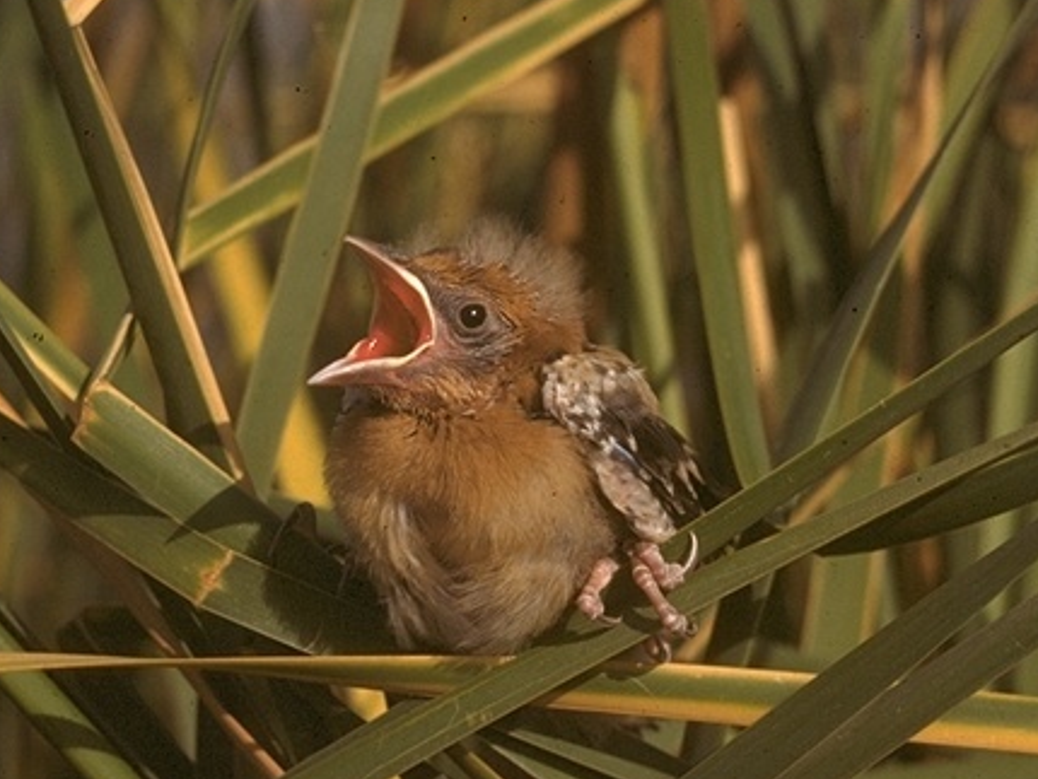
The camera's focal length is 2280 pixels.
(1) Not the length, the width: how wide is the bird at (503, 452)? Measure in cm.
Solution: Something like 6.0 centimeters.
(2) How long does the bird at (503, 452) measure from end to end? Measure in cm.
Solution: It's 8.5 centimeters long.
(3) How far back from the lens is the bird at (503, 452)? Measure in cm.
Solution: 40.6 centimeters from the camera.
